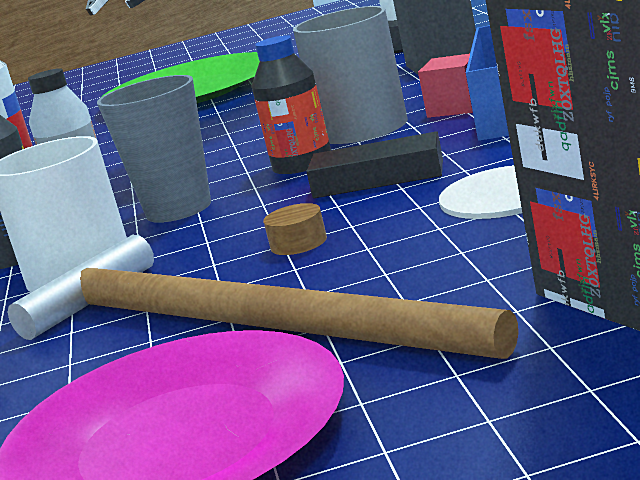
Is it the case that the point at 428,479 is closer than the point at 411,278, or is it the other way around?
the point at 428,479

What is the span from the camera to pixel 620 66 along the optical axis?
52.3 centimetres

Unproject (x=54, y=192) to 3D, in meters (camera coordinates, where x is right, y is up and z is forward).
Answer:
(-0.183, 0.033, 0.797)

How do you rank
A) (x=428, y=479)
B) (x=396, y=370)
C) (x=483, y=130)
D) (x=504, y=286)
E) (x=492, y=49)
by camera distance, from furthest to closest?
(x=492, y=49)
(x=483, y=130)
(x=504, y=286)
(x=396, y=370)
(x=428, y=479)

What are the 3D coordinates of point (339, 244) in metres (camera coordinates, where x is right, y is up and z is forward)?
(0.013, -0.003, 0.789)

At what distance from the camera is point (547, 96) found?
57.4 centimetres

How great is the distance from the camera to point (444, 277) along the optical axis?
2.289 ft

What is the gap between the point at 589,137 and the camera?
559 millimetres

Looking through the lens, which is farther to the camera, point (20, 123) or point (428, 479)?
point (20, 123)

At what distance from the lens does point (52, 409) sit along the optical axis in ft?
2.022

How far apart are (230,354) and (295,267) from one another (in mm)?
142

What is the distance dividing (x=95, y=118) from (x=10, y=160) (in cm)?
50.2

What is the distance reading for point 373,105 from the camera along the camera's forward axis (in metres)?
1.001

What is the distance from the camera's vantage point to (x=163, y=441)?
57.7 centimetres

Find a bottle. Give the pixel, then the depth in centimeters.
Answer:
[288,107], 94.5 centimeters

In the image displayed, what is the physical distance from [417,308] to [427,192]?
0.830 feet

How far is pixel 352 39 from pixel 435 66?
0.088 meters

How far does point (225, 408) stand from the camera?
595mm
